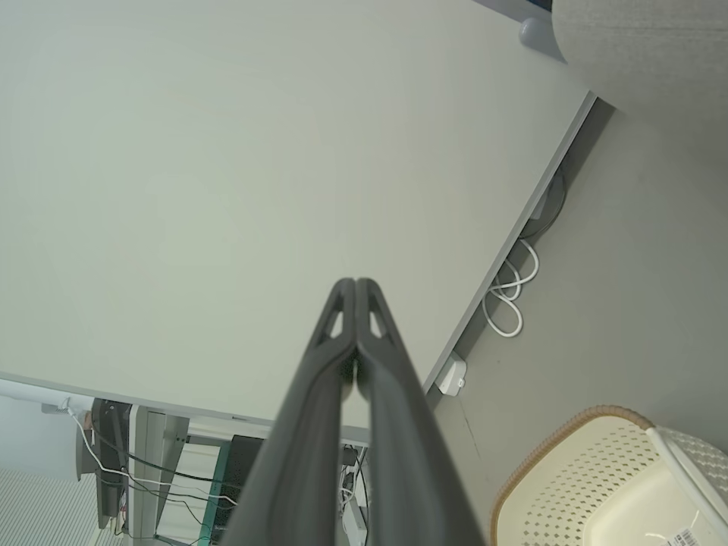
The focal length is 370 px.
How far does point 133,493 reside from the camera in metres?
1.14

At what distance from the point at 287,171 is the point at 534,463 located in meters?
0.56

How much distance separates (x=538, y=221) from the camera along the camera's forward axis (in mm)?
786

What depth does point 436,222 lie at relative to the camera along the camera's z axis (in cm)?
71.3

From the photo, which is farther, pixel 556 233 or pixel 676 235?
pixel 556 233

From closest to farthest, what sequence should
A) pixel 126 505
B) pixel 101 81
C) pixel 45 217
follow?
pixel 101 81
pixel 45 217
pixel 126 505

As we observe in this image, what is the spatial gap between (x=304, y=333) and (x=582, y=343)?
532mm

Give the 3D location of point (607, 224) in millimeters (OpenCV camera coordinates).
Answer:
(414, -83, 628)

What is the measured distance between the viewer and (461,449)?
84.6cm

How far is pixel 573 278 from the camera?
0.67 m

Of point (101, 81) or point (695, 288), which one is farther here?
point (101, 81)

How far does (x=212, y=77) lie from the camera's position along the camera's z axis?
21.62 inches

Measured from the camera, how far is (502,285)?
83.4 centimetres

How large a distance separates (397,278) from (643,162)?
0.46 meters

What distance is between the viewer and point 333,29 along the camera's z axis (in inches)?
21.12

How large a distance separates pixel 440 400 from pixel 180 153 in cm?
83.0

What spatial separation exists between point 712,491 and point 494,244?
528mm

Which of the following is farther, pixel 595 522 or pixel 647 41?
pixel 595 522

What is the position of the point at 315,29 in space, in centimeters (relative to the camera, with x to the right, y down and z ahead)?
(-7.2, -35.8, 53.4)

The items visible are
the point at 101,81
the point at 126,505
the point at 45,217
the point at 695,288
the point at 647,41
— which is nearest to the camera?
the point at 647,41

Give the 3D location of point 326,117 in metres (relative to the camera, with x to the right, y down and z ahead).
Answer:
(-0.062, -0.251, 0.596)

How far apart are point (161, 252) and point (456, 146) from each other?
22.50 inches

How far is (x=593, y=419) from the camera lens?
401mm
